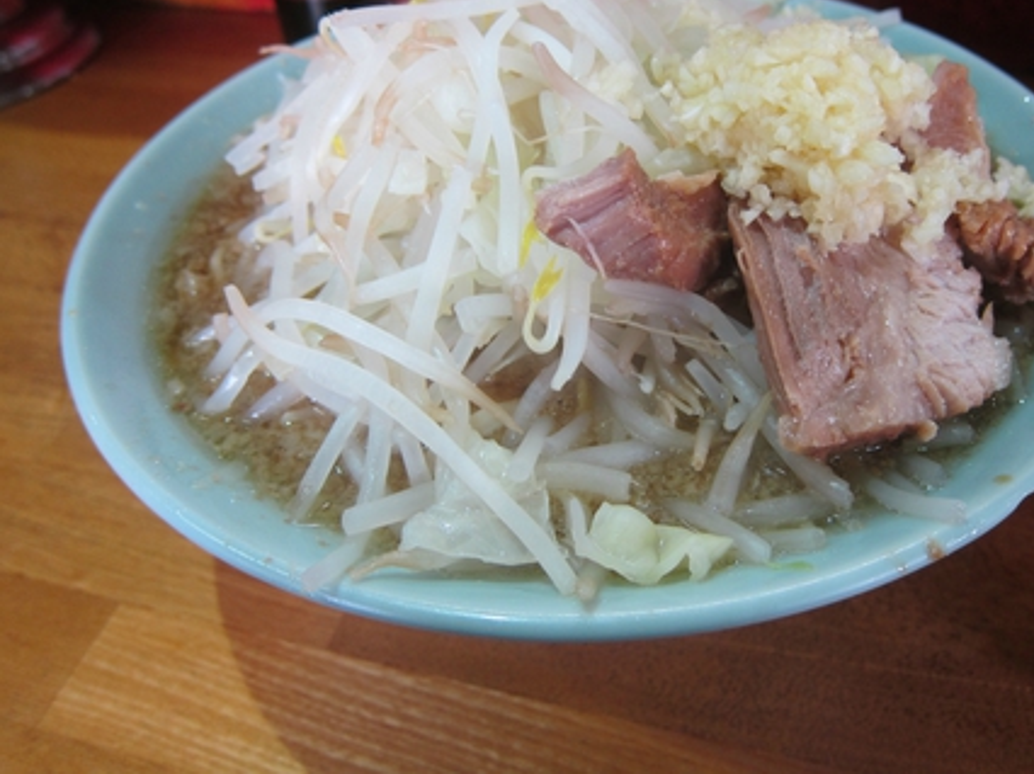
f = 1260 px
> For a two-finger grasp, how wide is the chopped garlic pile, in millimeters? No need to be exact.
56
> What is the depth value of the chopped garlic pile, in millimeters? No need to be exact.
245
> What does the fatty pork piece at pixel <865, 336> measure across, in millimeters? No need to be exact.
54
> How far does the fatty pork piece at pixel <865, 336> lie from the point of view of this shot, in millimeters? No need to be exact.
249
